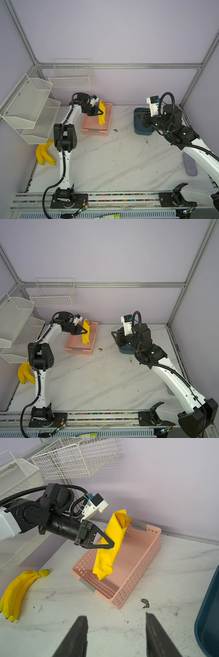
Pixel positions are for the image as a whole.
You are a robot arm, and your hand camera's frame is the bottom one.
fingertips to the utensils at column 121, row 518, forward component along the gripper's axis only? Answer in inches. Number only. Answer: 14.6
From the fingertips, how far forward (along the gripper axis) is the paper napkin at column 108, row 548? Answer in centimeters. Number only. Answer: 30.0
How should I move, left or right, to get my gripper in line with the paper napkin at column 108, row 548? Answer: left
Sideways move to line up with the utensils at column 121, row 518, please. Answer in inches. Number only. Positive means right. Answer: +1.1
